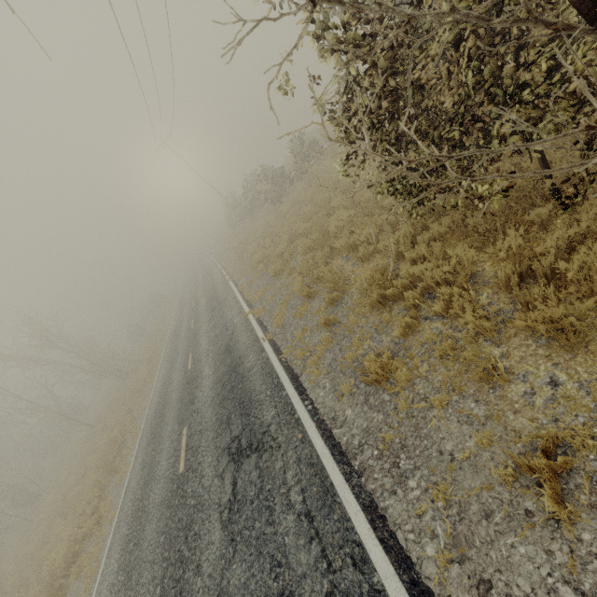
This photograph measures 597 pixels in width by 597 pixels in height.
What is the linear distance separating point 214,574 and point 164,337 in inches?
989

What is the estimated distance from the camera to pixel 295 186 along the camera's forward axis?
73.6ft

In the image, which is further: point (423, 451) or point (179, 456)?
point (179, 456)

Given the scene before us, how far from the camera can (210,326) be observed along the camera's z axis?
15078mm

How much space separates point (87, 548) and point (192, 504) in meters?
7.47

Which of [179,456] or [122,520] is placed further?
[122,520]

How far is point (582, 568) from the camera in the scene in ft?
7.34

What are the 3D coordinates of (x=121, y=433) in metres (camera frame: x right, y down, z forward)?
(-9.68, 7.38, 16.34)

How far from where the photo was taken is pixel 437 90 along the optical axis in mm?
3797

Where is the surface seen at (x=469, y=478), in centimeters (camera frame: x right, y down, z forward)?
(179, 188, 311)

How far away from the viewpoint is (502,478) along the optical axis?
278 centimetres

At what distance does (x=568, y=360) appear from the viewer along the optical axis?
10.2 feet

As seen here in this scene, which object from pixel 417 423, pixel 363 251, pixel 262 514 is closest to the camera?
pixel 417 423

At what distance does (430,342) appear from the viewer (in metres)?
4.53

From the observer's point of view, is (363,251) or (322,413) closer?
(322,413)

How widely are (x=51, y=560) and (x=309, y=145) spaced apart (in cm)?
2369

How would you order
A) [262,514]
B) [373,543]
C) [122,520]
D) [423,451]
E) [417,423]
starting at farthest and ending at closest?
[122,520] → [262,514] → [417,423] → [423,451] → [373,543]

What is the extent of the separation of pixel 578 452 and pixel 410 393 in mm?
1814

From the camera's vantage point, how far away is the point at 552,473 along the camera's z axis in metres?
2.56

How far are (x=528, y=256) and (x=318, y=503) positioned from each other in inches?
178

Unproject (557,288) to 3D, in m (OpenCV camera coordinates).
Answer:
(3.12, -0.12, 3.60)

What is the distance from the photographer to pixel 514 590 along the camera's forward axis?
7.95ft
